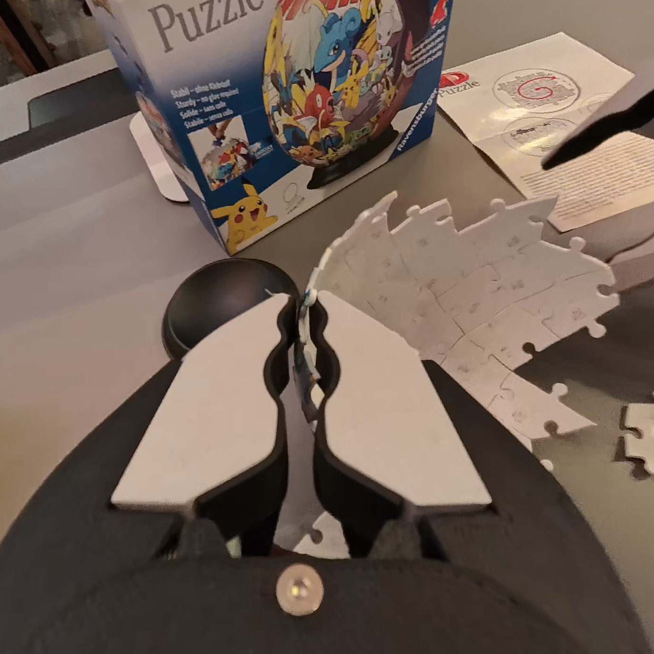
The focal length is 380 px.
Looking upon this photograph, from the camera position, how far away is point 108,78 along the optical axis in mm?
428

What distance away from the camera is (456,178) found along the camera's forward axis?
0.938 feet

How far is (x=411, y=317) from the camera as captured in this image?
19.4cm

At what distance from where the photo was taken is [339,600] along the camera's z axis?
0.158 ft

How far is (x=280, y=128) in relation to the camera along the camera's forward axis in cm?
22.2

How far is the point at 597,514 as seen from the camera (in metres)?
0.171

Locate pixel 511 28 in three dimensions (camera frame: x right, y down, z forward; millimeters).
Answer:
(178, -292, 385)

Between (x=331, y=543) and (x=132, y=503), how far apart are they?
0.436 ft

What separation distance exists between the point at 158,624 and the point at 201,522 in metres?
0.015

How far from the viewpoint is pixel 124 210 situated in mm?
305

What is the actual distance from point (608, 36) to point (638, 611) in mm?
443

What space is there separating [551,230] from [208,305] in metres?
0.223

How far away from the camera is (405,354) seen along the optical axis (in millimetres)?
97

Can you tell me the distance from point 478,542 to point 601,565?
1.7 cm

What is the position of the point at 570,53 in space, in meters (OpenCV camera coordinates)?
(0.213, -0.241, 0.351)

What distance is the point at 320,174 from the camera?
266 millimetres

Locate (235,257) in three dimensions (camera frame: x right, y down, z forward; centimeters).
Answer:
(-6.7, -5.0, 26.8)
